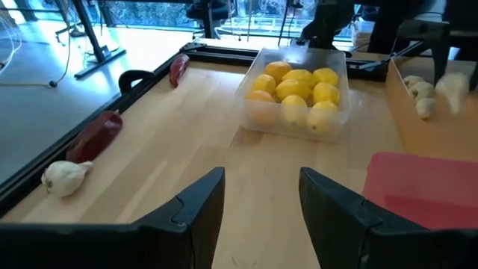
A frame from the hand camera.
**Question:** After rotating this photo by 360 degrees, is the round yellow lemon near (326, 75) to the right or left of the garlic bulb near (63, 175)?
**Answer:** right

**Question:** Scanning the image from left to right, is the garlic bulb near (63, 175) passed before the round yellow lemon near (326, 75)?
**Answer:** yes

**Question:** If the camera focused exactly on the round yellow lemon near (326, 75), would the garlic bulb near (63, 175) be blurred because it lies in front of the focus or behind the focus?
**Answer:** in front of the focus

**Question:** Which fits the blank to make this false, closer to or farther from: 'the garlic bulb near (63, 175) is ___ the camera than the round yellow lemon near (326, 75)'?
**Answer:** farther from

